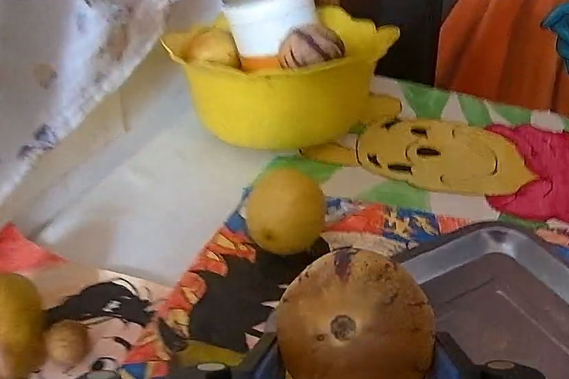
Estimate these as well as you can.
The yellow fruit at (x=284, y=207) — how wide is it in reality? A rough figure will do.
0.05 metres

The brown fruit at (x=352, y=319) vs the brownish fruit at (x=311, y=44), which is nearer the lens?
the brown fruit

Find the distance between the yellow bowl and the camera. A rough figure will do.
0.41 metres

